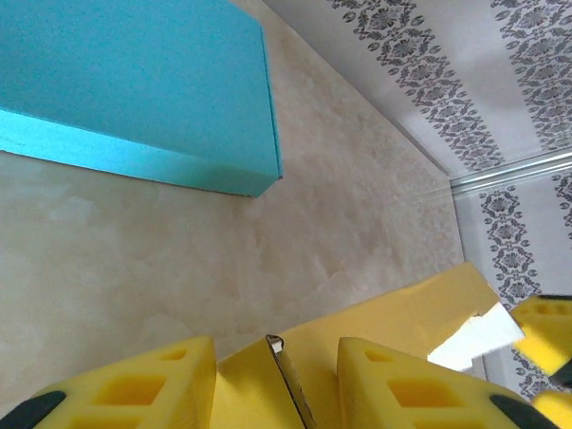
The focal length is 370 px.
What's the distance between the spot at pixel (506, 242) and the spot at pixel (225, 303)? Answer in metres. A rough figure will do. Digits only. 0.73
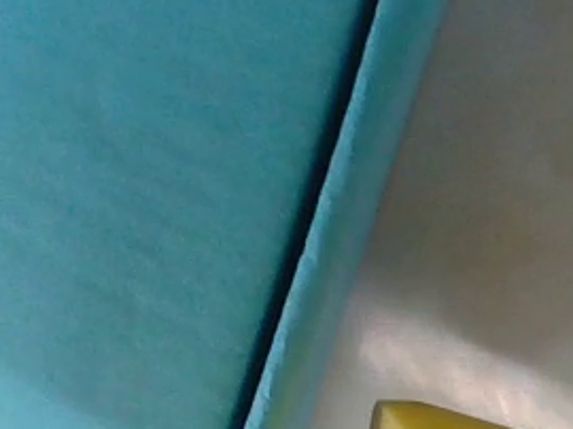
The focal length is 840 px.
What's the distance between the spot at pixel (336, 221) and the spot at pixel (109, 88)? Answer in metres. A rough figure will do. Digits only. 0.03
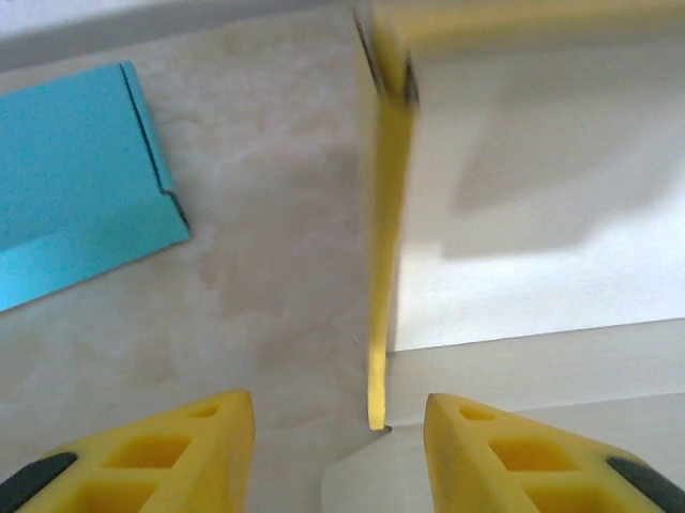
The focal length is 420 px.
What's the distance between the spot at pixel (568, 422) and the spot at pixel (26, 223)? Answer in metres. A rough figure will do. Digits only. 0.24
